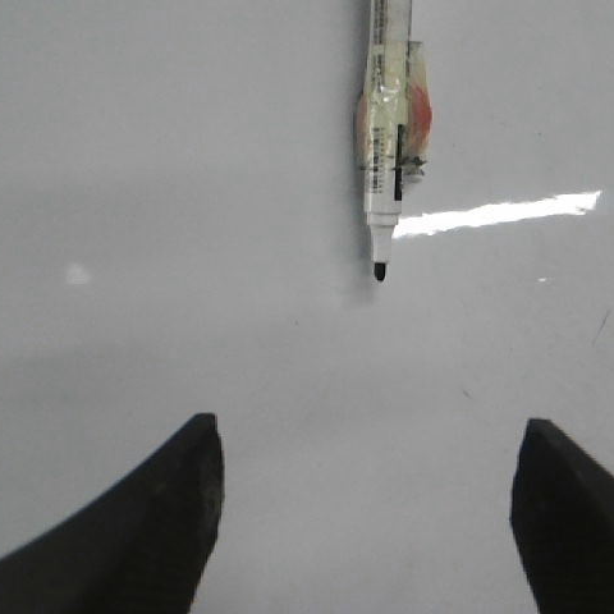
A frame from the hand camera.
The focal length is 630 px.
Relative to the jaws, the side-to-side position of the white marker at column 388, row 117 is 0.8 cm to the right.
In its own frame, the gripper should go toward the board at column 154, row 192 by 8.4 cm to the left and 1.7 cm up.
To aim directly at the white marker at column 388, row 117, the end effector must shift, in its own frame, up.
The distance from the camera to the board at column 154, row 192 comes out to 25.2 cm.
